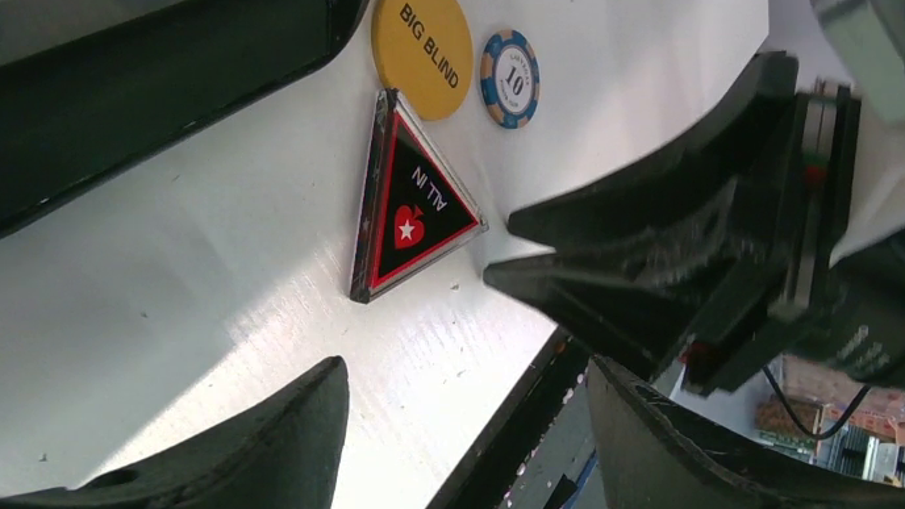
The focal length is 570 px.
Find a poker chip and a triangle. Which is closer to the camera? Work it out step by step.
Poker chip: pixel (507, 67), depth ≈ 23.6 cm
Triangle: pixel (418, 218), depth ≈ 19.8 cm
Depths: 19.8 < 23.6
Closer to the camera: triangle
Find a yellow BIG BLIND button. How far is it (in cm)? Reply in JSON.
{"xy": [418, 29], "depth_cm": 19.2}
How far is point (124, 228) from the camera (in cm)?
13.2
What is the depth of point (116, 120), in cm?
11.1
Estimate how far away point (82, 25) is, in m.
0.12
